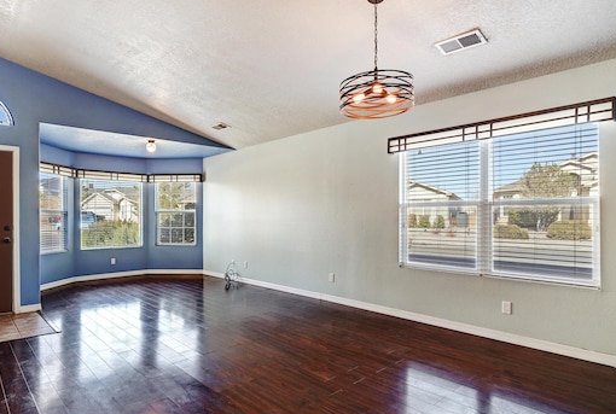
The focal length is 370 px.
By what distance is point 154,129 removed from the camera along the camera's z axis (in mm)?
5899

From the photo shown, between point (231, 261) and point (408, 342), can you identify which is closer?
point (408, 342)

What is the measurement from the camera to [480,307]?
4.03m

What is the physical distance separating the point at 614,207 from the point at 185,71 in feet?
14.9

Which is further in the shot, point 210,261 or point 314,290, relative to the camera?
point 210,261

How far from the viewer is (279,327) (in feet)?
13.6

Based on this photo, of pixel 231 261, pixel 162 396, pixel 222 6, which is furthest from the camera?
pixel 231 261

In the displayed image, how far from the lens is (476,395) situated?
2.69m

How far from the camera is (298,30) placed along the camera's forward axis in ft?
11.5

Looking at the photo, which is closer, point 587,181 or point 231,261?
point 587,181

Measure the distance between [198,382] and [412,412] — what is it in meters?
1.53

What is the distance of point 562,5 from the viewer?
2.89 metres

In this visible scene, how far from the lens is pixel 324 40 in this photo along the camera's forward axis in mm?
3578

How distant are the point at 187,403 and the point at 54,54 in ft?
13.9

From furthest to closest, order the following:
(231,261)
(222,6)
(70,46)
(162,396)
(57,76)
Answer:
(231,261) → (57,76) → (70,46) → (222,6) → (162,396)

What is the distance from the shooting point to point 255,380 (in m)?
2.78

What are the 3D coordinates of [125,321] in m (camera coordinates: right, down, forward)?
(-2.16, 1.35, 4.18)

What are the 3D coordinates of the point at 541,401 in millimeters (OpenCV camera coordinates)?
(1596, 1342, 2639)

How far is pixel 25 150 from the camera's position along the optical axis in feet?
15.1

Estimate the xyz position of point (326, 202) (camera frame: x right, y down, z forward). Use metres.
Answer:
(0.26, -0.06, 5.51)

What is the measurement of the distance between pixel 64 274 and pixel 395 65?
6350 millimetres

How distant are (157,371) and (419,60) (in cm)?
365

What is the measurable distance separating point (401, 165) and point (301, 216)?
5.98ft
